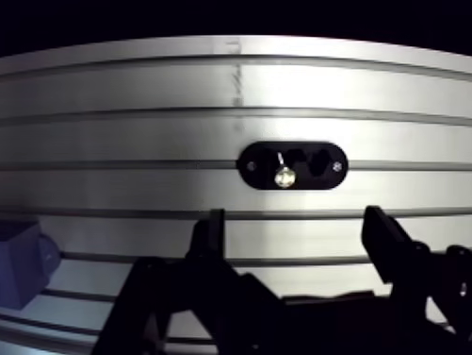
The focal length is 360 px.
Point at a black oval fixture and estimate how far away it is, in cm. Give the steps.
Location: (294, 166)
Edge pixels: (236, 165), (349, 165)
Size in the image = 349 − 236 = 113 px
True size ≈ 10.7 cm
Distance from the camera = focal length × true size ÷ size in the image = 360 × 10.7 ÷ 113 = 34.1 cm
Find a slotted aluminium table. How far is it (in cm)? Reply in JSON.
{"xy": [118, 133], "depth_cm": 34.2}
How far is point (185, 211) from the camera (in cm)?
36.0
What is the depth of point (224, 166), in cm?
35.3
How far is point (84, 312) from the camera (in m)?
0.38
